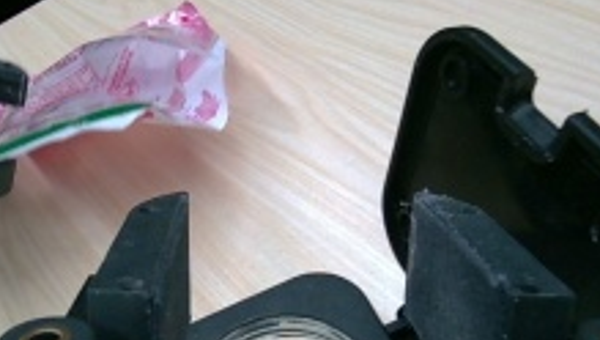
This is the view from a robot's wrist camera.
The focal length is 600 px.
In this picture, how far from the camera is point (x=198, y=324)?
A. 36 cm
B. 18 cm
B.
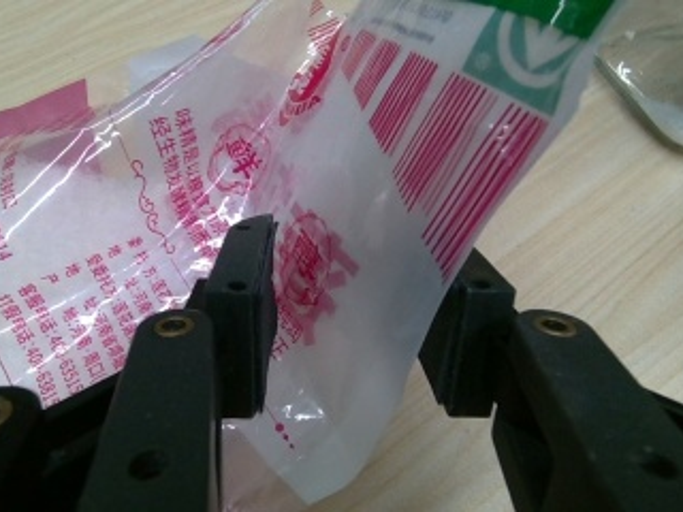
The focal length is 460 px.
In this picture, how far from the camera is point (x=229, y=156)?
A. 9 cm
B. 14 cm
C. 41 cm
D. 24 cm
B.
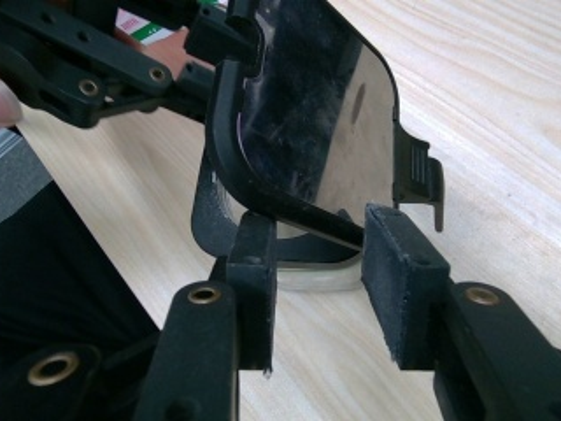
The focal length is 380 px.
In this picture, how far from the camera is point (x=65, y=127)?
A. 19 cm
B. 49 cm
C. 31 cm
C.
